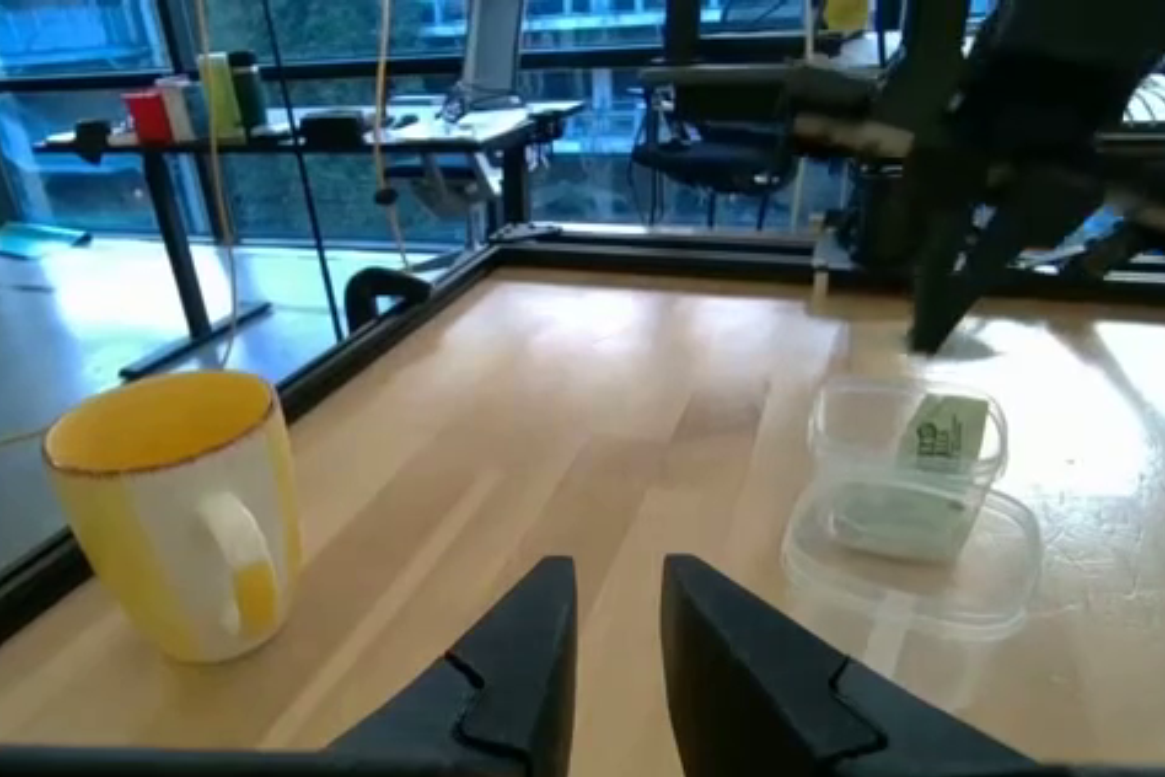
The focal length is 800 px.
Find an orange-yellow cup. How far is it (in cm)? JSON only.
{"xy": [183, 502], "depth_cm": 27.7}
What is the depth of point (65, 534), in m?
0.382
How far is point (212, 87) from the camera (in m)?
2.074
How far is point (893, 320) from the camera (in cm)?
61.6
